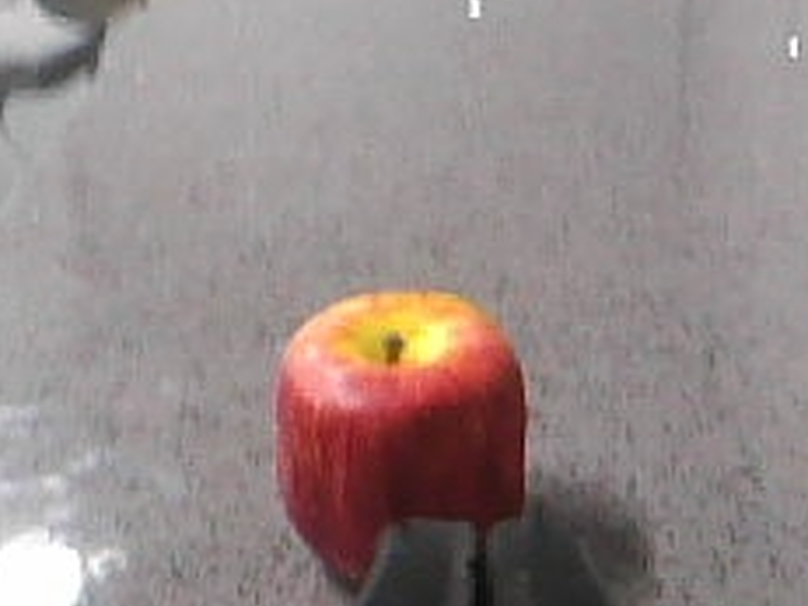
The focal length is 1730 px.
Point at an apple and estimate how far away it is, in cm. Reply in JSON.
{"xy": [397, 383], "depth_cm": 42.5}
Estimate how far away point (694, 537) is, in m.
0.469
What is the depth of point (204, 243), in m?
0.662
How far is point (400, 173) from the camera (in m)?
0.722
